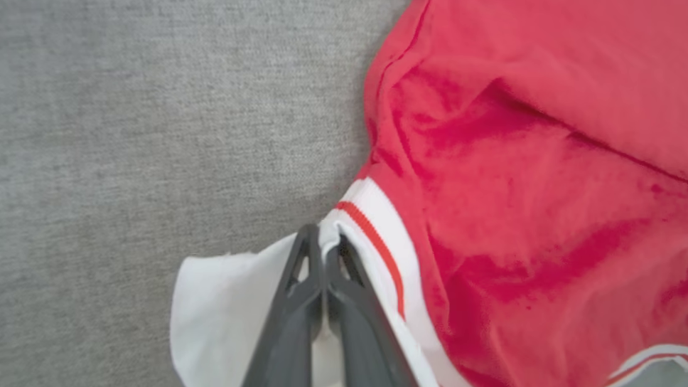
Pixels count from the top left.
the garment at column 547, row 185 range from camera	15.0 cm
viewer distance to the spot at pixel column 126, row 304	10.0 cm
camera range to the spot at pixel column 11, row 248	9.1 cm
